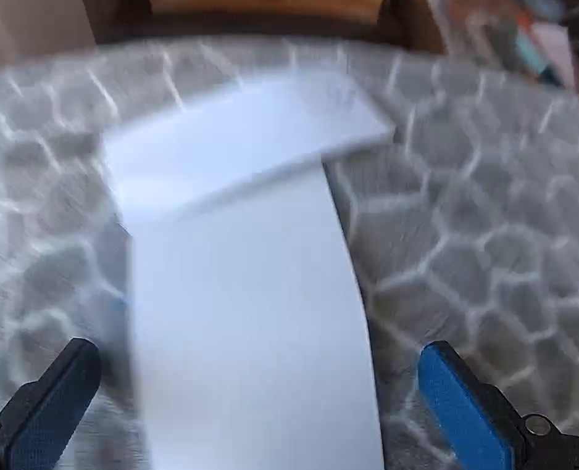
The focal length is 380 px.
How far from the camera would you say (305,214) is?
0.119m

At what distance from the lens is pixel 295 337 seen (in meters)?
0.102

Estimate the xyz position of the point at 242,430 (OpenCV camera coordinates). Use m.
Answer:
(-0.012, 0.051, 0.091)

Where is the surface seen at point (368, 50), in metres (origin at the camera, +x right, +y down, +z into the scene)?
(0.037, -0.084, 0.158)

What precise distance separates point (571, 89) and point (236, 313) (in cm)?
67.9

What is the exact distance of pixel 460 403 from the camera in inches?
3.13

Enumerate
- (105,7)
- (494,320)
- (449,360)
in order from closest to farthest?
(449,360) → (494,320) → (105,7)

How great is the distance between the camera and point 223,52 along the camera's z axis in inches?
5.78

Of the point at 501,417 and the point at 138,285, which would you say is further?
the point at 138,285

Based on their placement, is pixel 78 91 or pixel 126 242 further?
pixel 78 91

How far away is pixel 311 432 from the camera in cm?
9.2

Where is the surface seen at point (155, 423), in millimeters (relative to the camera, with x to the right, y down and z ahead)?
(-35, 51, 89)

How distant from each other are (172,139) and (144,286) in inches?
2.08

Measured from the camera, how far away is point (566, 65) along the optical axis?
0.490 metres

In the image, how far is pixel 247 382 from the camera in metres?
0.096

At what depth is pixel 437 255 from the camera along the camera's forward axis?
11.8 centimetres

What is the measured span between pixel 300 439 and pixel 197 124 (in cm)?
10.7

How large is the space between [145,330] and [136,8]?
52.4 centimetres

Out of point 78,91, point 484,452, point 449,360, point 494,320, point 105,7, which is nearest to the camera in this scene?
point 484,452

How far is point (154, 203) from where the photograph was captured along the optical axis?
0.115m

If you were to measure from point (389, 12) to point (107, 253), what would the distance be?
54.8cm

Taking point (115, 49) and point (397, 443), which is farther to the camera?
point (115, 49)

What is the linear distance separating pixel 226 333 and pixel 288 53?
11.6 centimetres
